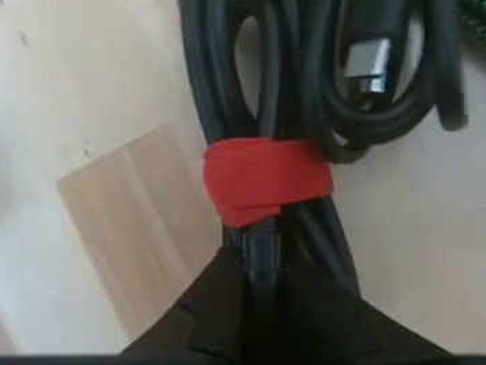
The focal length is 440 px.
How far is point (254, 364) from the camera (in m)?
0.09
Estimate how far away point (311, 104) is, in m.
0.08
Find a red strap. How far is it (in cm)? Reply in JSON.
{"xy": [265, 174], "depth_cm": 8.1}
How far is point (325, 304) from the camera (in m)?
0.07
